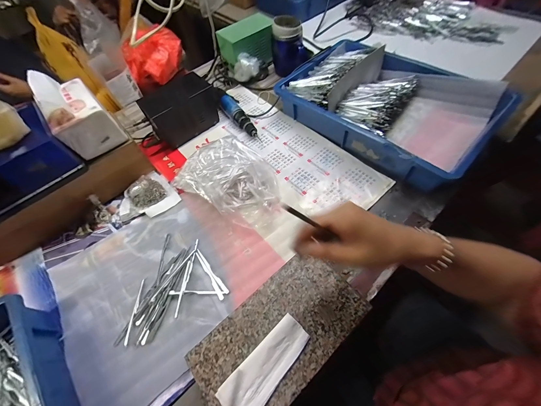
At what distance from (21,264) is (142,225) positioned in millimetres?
252

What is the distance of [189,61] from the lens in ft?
4.545

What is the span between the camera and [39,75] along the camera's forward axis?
39.6cm

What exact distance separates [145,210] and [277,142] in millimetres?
341

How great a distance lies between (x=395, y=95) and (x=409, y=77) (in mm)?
122

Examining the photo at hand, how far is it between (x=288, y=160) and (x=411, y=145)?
0.921 feet

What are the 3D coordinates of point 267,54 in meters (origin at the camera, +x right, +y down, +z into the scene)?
(-0.011, -0.471, 0.726)

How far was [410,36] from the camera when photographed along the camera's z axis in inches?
30.95

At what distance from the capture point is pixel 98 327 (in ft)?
1.266

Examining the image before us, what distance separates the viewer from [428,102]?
1.858 ft

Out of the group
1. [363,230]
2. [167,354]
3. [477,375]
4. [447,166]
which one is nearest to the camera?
[363,230]

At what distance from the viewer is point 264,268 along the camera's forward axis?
40.3 centimetres

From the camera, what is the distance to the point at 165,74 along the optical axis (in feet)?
2.342

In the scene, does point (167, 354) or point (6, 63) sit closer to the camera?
point (167, 354)

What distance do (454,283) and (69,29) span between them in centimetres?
160.4

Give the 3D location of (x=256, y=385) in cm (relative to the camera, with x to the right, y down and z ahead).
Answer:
(-1.8, 23.3, 29.2)

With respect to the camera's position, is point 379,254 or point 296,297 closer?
point 379,254

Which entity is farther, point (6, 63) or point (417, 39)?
point (6, 63)

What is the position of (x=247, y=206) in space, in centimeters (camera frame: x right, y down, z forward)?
(-4.7, 0.7, 47.3)

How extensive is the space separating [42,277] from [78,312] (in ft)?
0.408

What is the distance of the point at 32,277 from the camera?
0.449 metres

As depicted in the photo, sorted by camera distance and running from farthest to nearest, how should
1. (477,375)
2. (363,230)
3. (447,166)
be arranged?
(447,166) → (477,375) → (363,230)

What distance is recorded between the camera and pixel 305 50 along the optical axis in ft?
2.423
